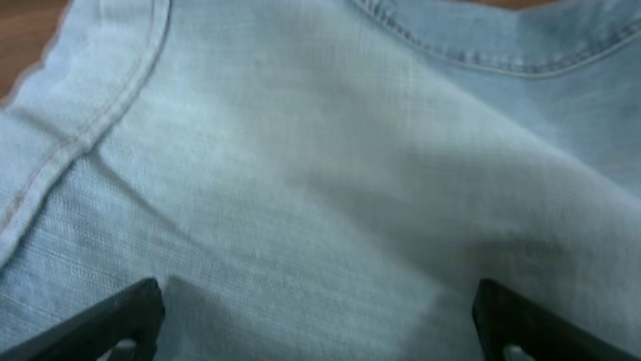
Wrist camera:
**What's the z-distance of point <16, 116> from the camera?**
135 millimetres or so.

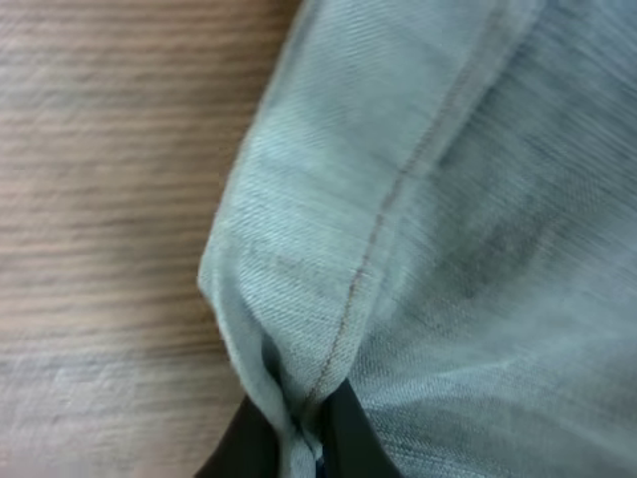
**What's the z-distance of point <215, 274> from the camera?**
85 millimetres or so.

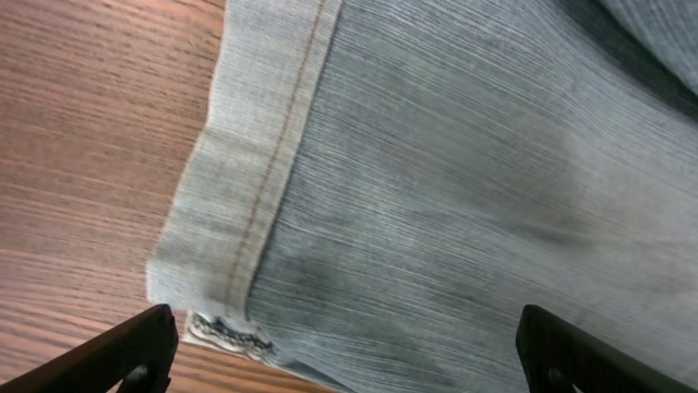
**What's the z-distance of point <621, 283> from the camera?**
169 millimetres or so.

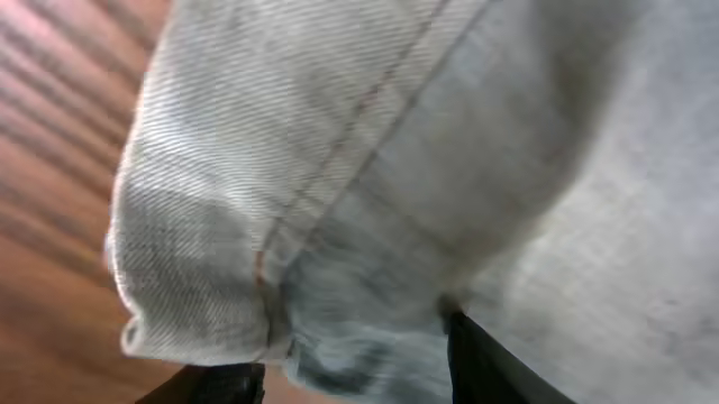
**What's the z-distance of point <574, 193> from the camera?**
82 millimetres or so.

